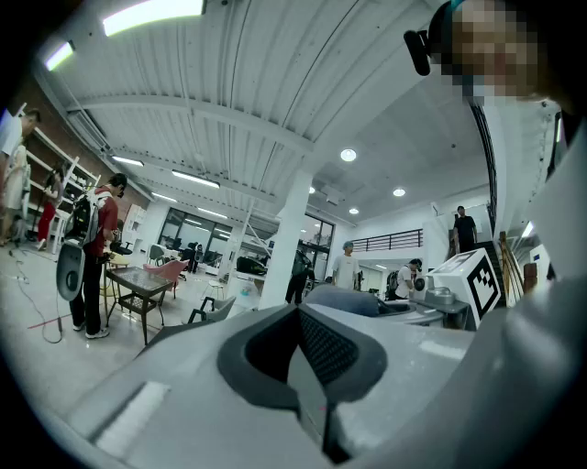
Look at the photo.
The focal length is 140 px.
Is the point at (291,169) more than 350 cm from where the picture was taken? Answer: no
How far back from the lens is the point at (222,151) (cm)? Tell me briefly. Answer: 212 cm.
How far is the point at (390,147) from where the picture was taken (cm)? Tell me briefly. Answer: Around 320 cm.
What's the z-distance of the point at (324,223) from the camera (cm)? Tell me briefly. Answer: Its depth is about 817 cm.
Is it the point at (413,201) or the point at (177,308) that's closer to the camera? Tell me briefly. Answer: Looks like the point at (177,308).
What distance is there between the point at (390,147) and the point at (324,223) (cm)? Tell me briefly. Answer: About 540 cm.
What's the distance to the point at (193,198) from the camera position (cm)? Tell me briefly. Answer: About 438 cm from the camera.
